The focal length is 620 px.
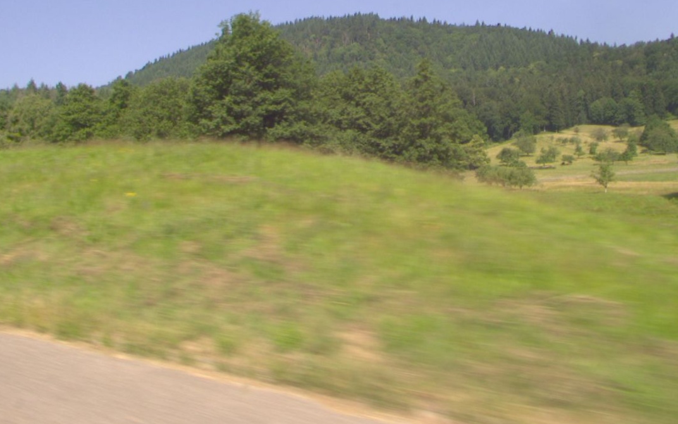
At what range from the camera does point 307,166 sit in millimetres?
9998

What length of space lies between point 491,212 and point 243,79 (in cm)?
4506

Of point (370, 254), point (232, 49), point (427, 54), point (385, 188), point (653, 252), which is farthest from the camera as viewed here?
point (427, 54)

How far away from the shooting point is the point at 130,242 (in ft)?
22.7

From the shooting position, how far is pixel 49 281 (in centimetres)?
620

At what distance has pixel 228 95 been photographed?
181ft

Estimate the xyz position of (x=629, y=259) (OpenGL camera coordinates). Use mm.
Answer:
(2754, -431, -5941)

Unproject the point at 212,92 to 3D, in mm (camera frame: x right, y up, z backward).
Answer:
(-10514, 9490, -50832)

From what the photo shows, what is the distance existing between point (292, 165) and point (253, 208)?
2611 millimetres

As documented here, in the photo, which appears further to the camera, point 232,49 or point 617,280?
point 232,49

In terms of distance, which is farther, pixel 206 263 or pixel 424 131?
pixel 424 131

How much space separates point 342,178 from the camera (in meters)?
8.92

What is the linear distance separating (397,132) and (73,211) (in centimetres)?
5737

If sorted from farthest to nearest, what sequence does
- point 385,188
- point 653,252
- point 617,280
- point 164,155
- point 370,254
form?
point 164,155 → point 385,188 → point 653,252 → point 370,254 → point 617,280

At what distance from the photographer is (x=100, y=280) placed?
598cm

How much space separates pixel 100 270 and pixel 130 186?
111 inches

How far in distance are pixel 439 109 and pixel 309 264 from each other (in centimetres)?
5226

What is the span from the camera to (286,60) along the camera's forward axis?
2034 inches

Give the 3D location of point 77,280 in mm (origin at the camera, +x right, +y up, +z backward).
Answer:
(-2529, -634, -6056)

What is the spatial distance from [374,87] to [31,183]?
59224 mm

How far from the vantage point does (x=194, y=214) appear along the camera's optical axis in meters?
7.45

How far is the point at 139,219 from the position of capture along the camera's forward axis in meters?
7.50

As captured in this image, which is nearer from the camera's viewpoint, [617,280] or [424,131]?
[617,280]
